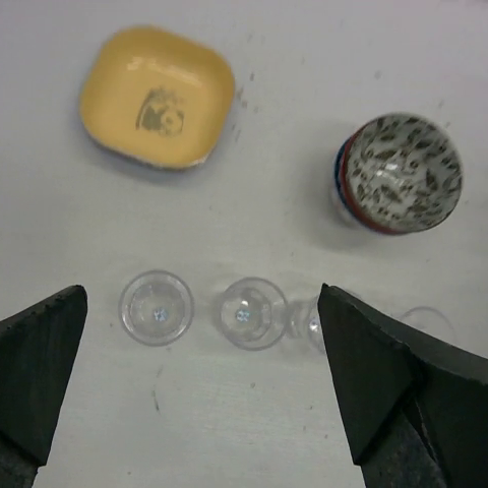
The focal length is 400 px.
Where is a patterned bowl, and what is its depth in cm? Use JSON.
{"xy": [401, 175], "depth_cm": 42.1}
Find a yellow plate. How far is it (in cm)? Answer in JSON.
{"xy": [159, 90], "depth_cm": 43.0}
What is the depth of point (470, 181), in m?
0.485
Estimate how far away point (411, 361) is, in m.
0.084
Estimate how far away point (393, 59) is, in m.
0.504
